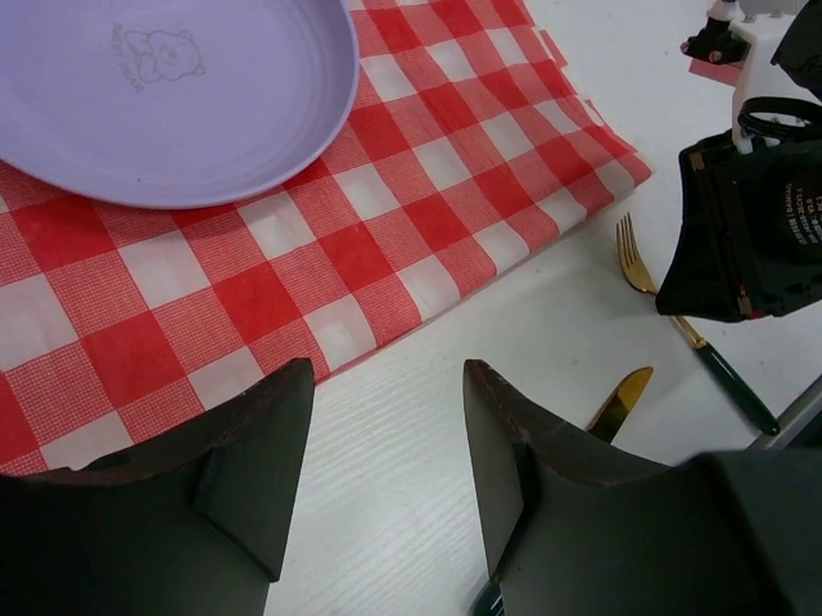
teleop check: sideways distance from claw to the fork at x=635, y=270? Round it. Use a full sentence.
The arm's lateral step to align the jaws with the fork at x=635, y=270 is 16 centimeters to the right.
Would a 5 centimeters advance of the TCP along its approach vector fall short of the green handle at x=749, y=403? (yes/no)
yes
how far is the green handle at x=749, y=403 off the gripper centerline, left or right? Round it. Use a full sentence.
Laterally, the green handle at x=749, y=403 lies away from the gripper tips by 25 centimeters to the right.
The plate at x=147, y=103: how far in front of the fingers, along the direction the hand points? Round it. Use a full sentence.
Along the gripper's pointing direction, the plate at x=147, y=103 lies ahead of the fingertips by 15 centimeters.
